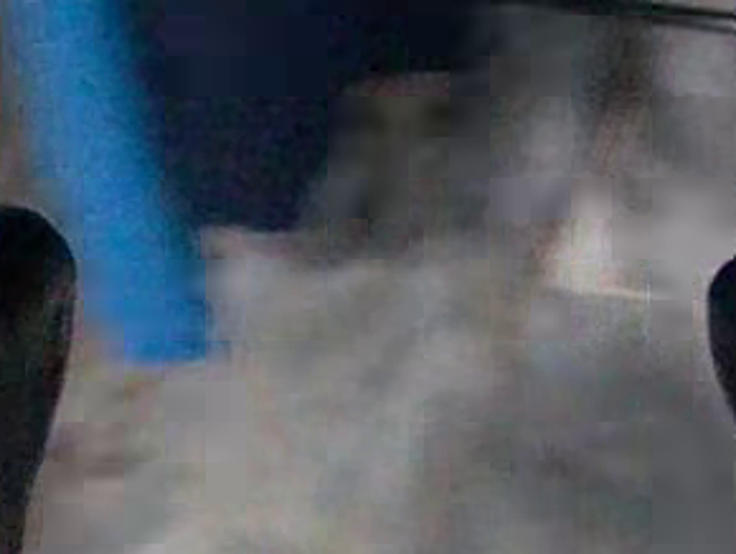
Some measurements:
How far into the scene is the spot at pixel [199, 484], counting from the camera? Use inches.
about 29.0 inches
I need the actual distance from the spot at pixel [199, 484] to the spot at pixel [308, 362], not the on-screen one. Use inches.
about 4.8 inches
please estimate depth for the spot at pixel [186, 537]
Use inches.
about 28.2 inches
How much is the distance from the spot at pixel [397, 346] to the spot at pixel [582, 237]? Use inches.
about 7.0 inches
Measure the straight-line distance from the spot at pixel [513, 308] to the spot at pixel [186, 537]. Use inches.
about 11.7 inches
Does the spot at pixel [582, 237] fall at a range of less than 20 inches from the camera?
no
